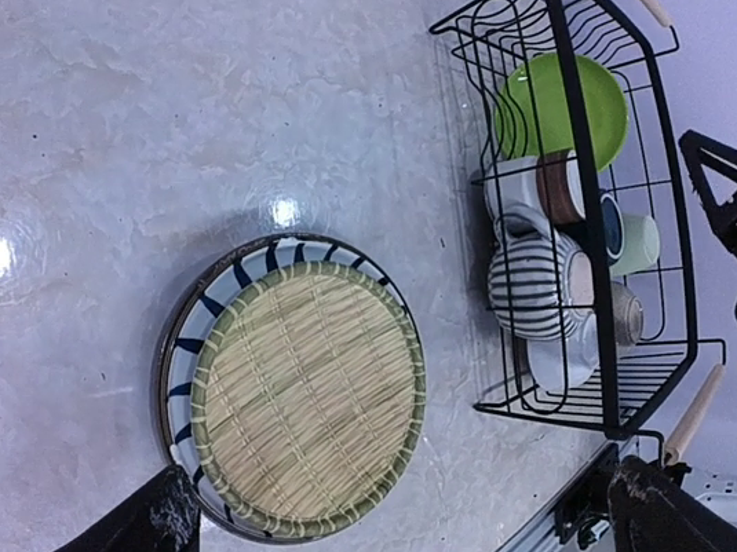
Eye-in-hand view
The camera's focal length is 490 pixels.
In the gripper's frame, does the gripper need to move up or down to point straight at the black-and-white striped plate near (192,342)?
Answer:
down
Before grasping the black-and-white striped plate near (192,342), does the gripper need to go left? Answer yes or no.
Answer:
yes
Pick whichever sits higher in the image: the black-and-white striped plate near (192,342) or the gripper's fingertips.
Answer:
the black-and-white striped plate near (192,342)
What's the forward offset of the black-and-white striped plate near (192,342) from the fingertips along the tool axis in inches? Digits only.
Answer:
5.4
